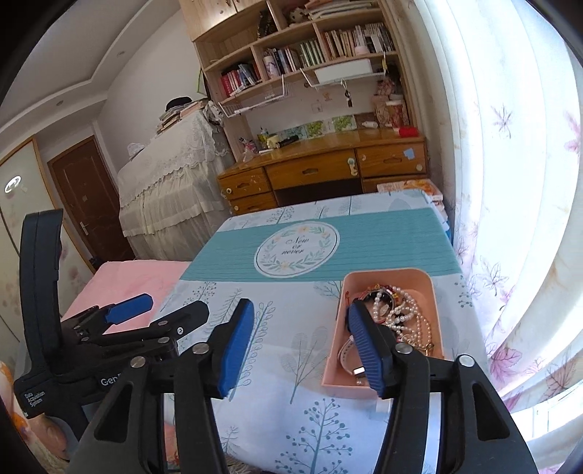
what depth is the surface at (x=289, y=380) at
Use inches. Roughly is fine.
10 inches.

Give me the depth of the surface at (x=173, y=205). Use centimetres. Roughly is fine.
139 centimetres.

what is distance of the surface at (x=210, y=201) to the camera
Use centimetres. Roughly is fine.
135 centimetres.

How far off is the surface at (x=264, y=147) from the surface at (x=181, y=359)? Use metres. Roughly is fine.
1.65 metres.

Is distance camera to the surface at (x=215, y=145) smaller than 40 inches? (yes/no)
No.

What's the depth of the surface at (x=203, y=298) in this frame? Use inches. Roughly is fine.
18 inches.

